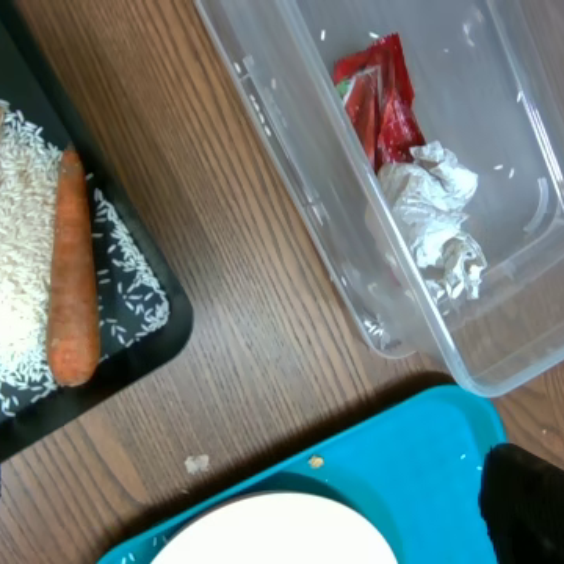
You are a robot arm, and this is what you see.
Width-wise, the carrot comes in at 2.3 cm.
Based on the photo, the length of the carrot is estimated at 12.6 cm.
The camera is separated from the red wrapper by 29.0 cm.
